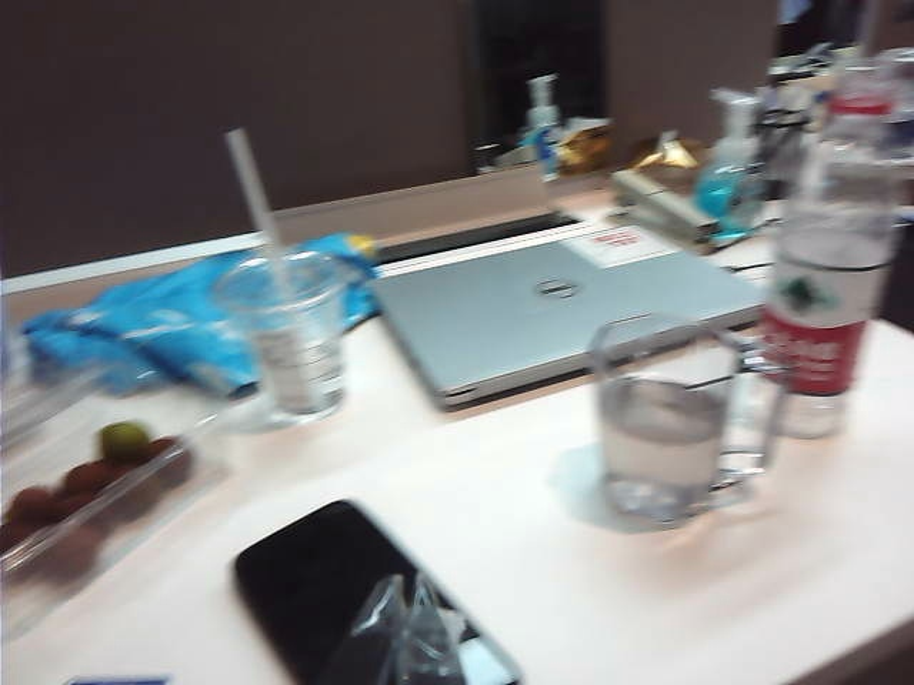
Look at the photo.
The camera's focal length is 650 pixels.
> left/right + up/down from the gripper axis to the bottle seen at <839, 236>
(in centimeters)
right by 21.8, then down by 4.8
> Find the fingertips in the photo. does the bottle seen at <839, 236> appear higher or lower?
higher
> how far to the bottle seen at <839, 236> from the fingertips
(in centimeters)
37.0
